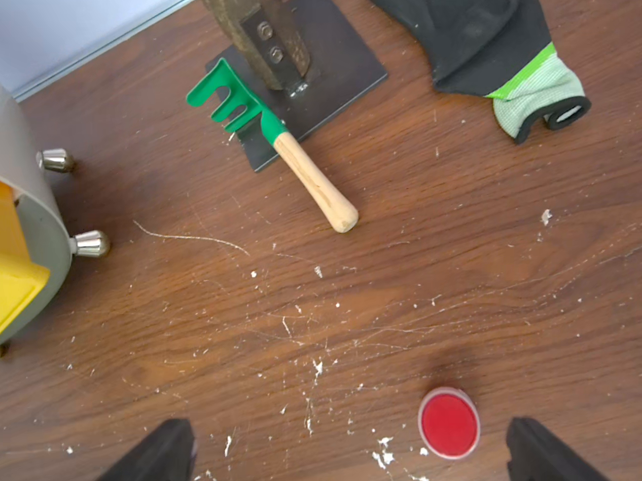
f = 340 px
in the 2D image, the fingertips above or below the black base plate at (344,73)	below
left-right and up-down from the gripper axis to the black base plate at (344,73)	0.9 centimeters to the right; 8.0 centimeters up
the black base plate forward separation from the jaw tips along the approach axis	28.6 centimeters
